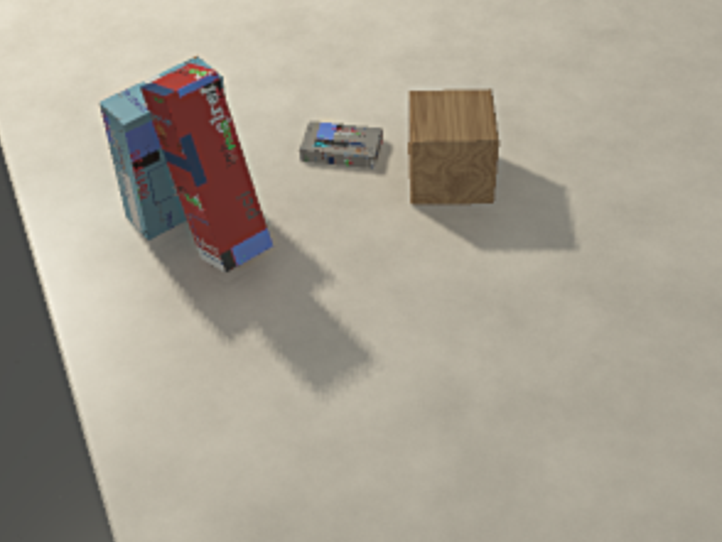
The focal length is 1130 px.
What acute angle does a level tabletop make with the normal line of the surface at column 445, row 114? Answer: 90 deg.
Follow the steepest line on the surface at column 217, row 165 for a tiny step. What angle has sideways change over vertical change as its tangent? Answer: 20 deg.
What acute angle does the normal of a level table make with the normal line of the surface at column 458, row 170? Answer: 90 deg.
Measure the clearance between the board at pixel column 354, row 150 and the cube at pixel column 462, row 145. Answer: 0.023m.
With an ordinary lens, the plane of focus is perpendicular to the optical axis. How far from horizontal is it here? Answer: 44 deg.
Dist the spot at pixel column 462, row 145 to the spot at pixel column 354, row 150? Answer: 0.105m.
